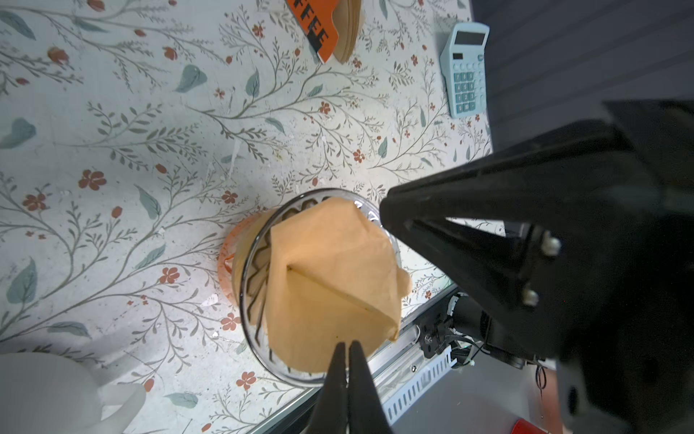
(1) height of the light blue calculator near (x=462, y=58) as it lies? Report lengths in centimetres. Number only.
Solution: 4.2
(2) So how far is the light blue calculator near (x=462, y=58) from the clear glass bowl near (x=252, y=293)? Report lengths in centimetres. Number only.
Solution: 52.1
